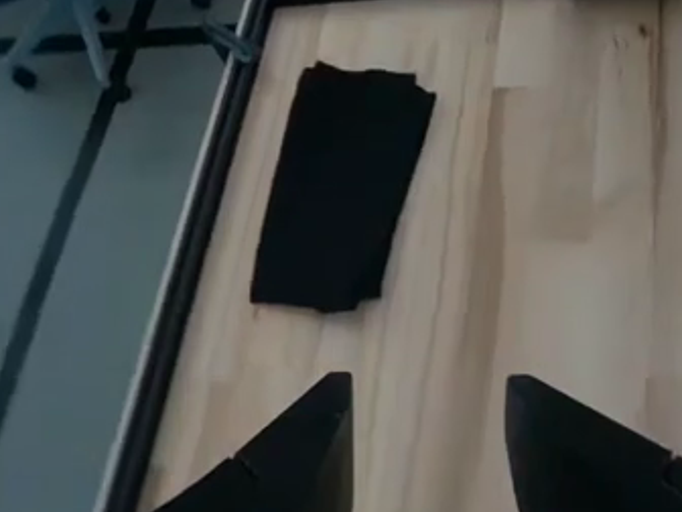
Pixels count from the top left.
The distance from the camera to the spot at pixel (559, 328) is 0.50 m.
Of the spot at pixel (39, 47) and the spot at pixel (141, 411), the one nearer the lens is the spot at pixel (141, 411).
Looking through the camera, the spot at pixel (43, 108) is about 2.21 m away.
